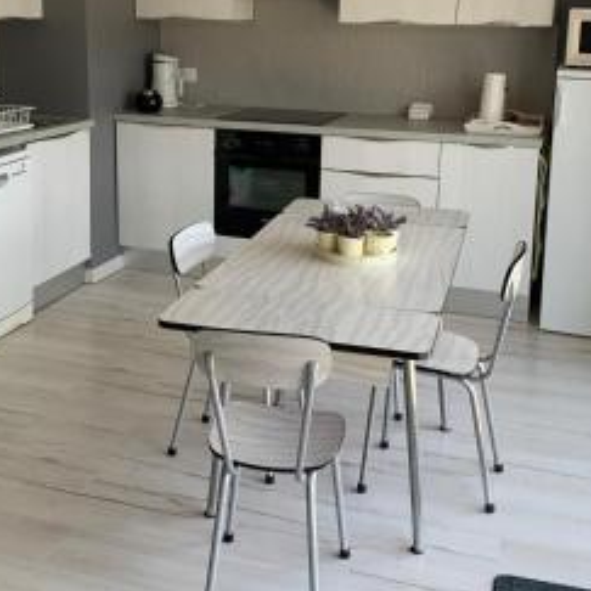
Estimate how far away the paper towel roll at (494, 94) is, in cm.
484.4
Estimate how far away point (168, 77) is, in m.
5.63
